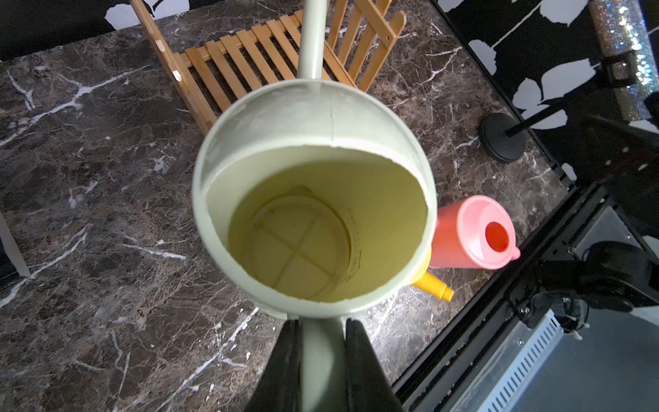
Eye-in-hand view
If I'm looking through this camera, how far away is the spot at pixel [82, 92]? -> roughly 36.0 cm
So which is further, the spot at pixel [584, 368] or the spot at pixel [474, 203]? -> the spot at pixel [584, 368]
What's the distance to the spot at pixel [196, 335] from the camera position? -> roughly 31.7 cm
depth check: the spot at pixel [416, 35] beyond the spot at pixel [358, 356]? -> yes
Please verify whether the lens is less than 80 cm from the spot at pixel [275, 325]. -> yes
